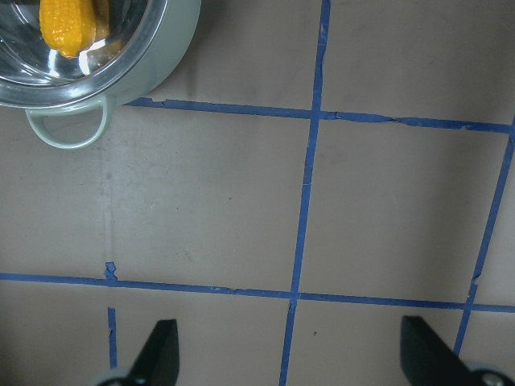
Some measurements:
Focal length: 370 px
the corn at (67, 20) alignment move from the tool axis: left by 18.4 centimeters; up by 19.6 centimeters
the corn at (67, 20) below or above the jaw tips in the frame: above
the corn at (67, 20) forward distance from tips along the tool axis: 18.9 centimeters
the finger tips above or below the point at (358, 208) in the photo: below
